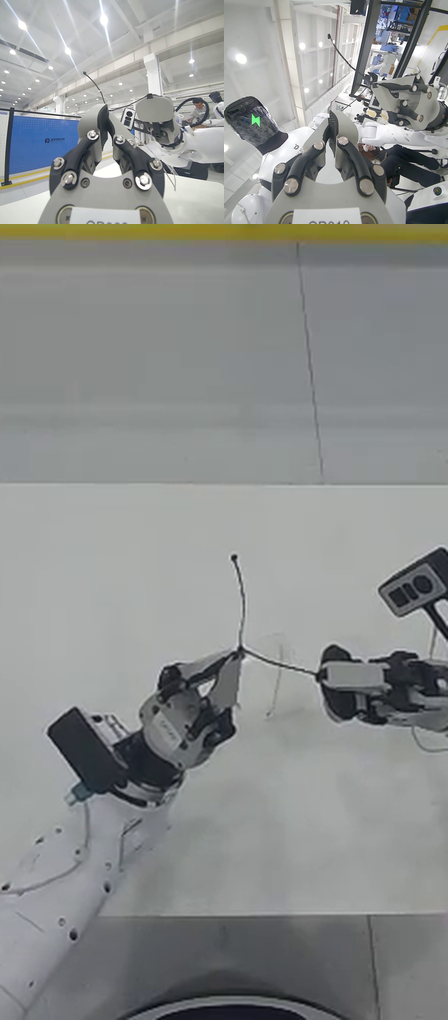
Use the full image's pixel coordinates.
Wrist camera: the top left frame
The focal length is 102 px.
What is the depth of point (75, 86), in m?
5.68
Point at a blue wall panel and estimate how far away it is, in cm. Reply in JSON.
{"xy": [31, 135], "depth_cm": 170.2}
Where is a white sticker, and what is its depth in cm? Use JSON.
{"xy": [105, 218], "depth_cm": 4.4}
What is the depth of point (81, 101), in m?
6.66
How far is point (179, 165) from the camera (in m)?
0.27
